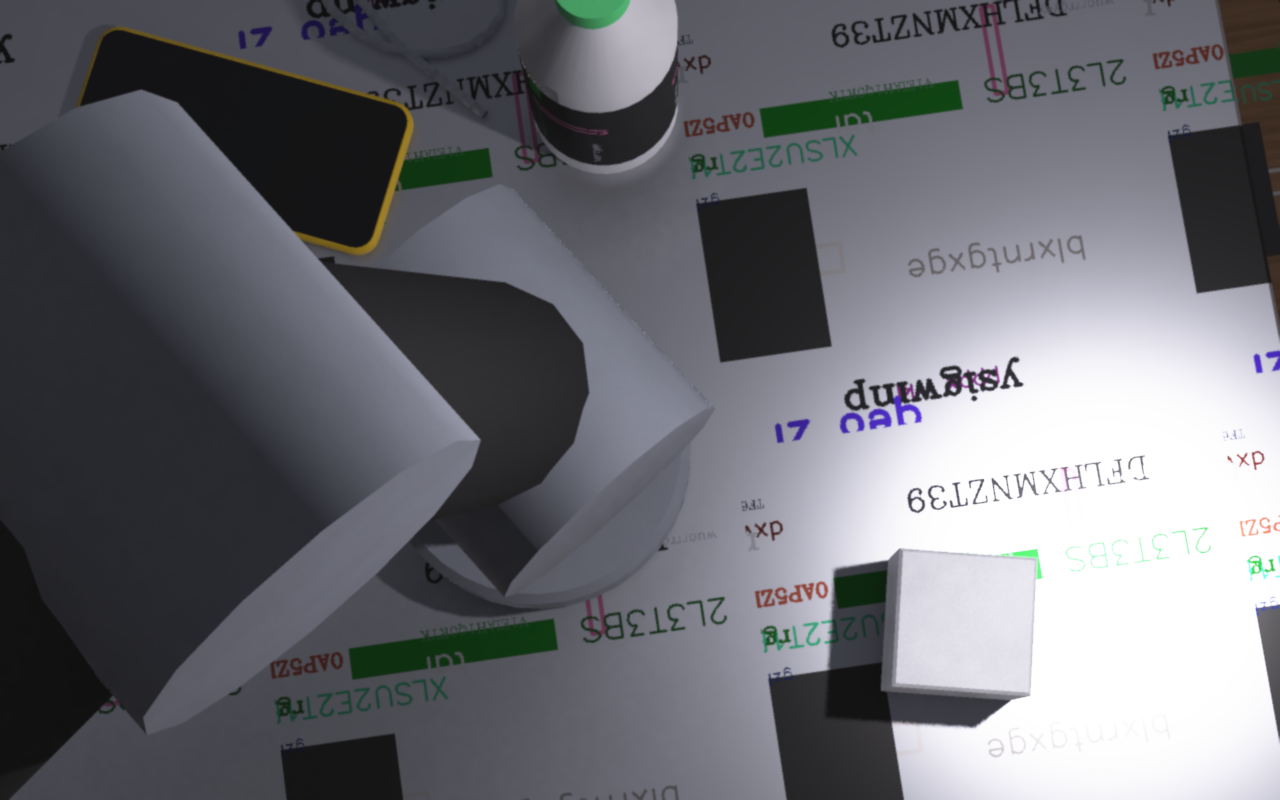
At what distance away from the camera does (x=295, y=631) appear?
57.8 centimetres

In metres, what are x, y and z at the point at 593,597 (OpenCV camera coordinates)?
(-0.020, 0.084, 1.025)

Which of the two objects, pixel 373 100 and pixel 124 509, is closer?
pixel 124 509

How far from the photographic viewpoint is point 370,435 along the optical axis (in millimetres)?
514

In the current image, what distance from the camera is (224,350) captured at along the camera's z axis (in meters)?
0.511

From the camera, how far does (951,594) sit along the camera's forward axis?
974 millimetres

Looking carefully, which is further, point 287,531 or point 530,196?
point 530,196

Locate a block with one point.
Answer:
(959, 624)

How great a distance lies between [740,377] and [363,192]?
0.606 feet

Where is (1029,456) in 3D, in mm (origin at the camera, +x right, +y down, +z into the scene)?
(169, 25, 1039)

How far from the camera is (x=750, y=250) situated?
105.5 cm

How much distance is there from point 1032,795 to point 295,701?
0.317 meters

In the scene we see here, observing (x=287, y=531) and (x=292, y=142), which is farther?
(x=292, y=142)

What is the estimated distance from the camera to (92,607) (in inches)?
20.26

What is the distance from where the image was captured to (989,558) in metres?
0.976

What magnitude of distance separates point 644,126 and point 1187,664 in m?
0.326

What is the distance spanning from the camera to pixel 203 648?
1.668 ft

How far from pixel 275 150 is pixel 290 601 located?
0.547m
